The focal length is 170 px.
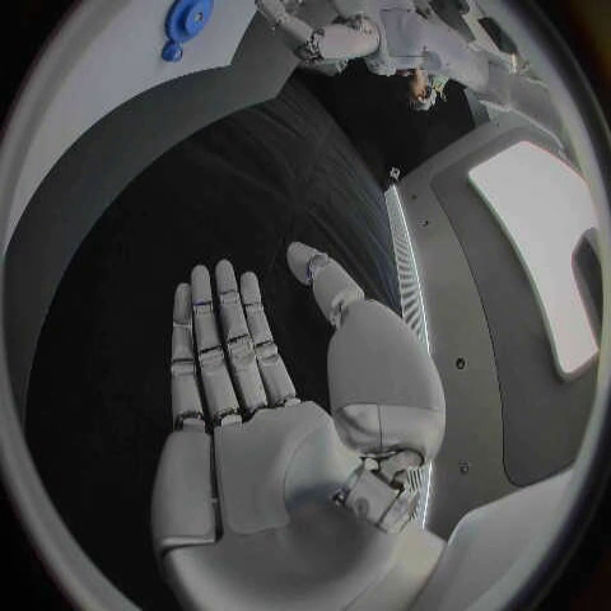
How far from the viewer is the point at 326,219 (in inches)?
43.03

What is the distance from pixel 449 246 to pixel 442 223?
0.332 meters

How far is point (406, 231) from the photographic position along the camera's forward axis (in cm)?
204.2

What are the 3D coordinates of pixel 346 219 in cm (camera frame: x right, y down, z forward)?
(37.3, -55.3, 129.7)

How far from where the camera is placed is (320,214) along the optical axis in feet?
3.454

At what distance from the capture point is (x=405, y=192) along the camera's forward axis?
231.9 centimetres

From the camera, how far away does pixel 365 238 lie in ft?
4.832

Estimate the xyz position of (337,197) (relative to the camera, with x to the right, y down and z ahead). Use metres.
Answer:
(0.306, -0.707, 1.293)

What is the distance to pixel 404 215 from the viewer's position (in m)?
2.205

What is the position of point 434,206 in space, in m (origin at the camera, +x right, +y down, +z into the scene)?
(1.795, -1.050, 1.734)

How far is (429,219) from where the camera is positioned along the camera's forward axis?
5.791 feet

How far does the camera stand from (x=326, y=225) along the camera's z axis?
1.069 metres

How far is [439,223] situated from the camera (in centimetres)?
161.2
